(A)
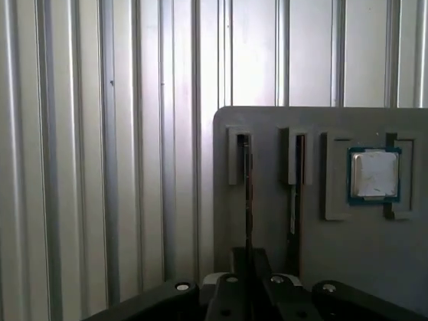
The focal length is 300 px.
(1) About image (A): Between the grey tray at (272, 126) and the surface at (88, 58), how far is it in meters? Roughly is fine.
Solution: 0.13 metres
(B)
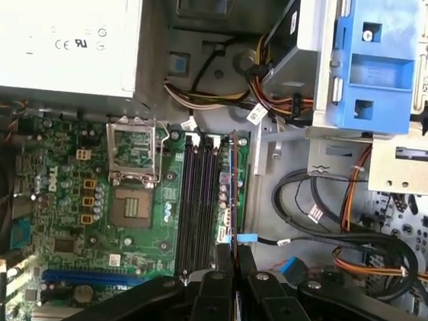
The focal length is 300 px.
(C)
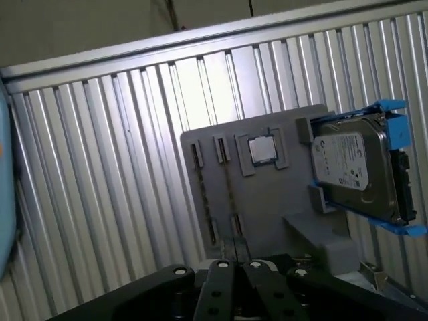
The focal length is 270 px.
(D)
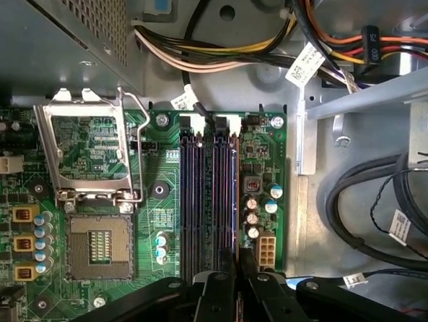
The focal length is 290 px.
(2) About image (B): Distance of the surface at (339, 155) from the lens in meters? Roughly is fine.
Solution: 0.28 metres
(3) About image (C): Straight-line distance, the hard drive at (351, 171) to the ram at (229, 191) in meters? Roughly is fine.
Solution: 0.15 metres
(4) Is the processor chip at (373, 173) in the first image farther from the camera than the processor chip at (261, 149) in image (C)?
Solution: no
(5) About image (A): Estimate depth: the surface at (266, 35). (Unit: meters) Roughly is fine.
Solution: 0.20 metres
